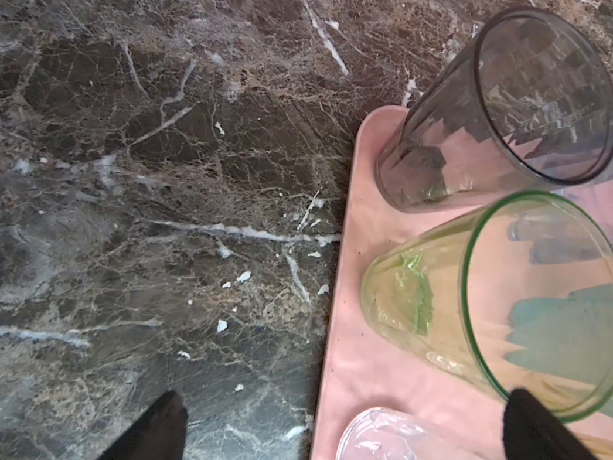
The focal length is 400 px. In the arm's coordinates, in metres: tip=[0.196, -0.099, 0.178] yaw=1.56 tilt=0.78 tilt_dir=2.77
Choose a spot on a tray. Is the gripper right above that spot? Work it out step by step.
Tray: pixel (370, 374)
Spot straight below the gripper: (246, 342)
Error right in the image ≈ 0.082 m
Error up in the image ≈ -0.022 m
Image right, in the arm's axes = (cos(yaw), sin(yaw)) = (cos(1.56), sin(1.56)) = (0.011, 1.000)
Image up, in the arm's axes = (-sin(yaw), cos(yaw)) = (-1.000, 0.011)
Move = error right · image right + error up · image up = 0.082 · (0.011, 1.000) + (-0.022) · (-1.000, 0.011) = (0.023, 0.082) m
New position = tip + move = (0.196, -0.099) + (0.023, 0.082) = (0.219, -0.017) m
Length of the move = √(0.023² + 0.082²) = 0.085 m
Lined up (within 0.02 m)? 0.085 ≥ 0.02, so no
